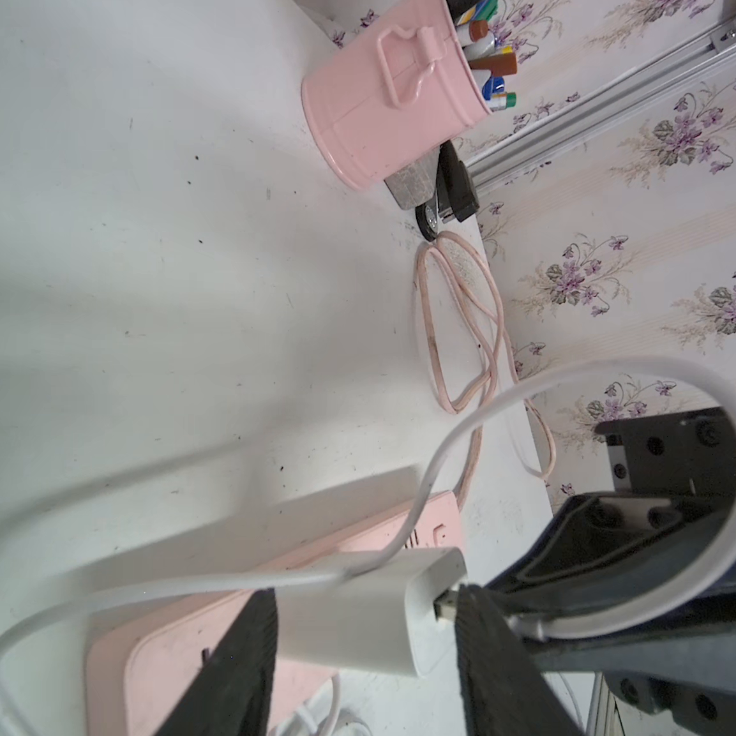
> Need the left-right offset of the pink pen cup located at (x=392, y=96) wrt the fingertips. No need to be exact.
right by 15 millimeters
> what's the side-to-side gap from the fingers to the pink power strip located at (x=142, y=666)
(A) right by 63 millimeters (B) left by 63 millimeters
(B) left by 63 millimeters
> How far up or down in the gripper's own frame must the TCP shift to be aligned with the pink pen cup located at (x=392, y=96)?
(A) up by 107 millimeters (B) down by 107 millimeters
(A) up by 107 millimeters
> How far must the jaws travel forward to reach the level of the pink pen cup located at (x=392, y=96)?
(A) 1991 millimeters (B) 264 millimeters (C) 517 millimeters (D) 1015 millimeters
(B) 264 millimeters
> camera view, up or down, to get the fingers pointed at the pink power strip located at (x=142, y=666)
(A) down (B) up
(A) down
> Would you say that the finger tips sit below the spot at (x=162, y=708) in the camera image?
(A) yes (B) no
(B) no
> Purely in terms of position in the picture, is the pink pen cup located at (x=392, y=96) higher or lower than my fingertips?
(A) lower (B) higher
(B) higher
